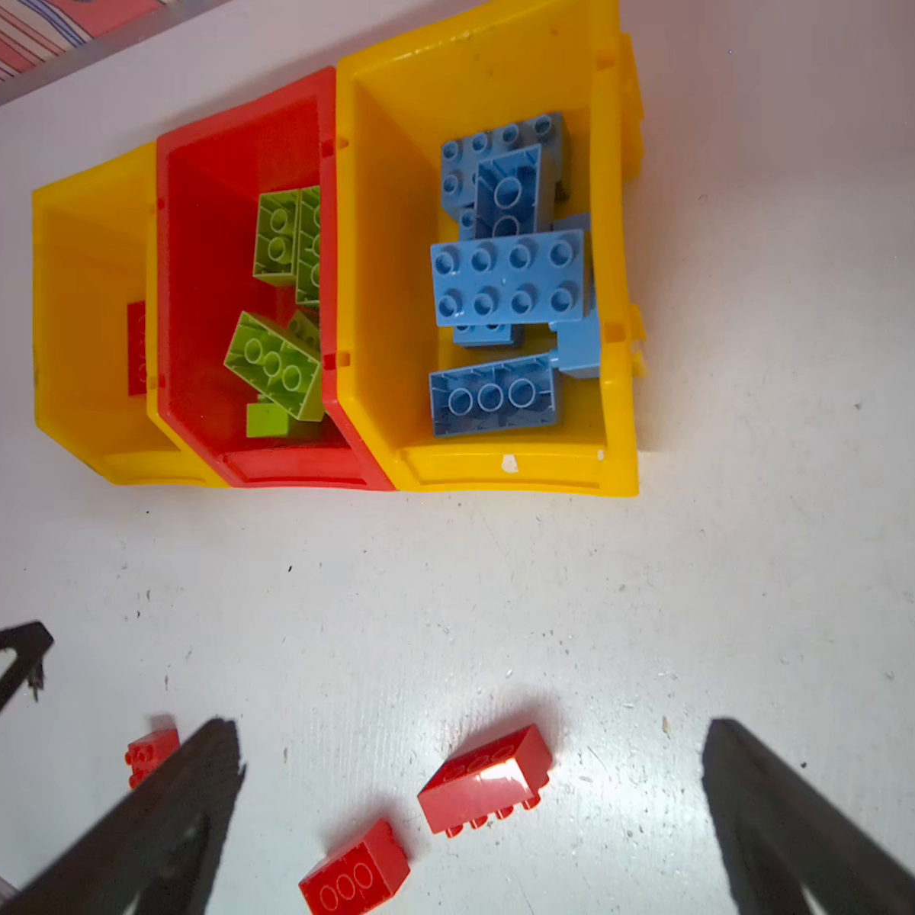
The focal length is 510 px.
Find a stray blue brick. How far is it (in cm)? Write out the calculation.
Pixel: (501, 395)
Opposite edges: (431, 404), (556, 388)
Size in the image = √((556 - 431)² + (404 - 388)²) = 126 px
Real size ≈ 6.4 cm
Depth = focal length × real size / size in the image = 510 × 6.4 / 126 = 25.9 cm
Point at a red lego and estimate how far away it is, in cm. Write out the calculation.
Pixel: (490, 779)
Opposite edges: (424, 812), (551, 758)
Size in the image = √((551 - 424)² + (812 - 758)²) = 138 px
Real size ≈ 6.9 cm
Depth = focal length × real size / size in the image = 510 × 6.9 / 138 = 25.5 cm
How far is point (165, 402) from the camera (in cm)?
27.4
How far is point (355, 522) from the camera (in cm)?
31.8
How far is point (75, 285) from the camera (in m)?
0.34
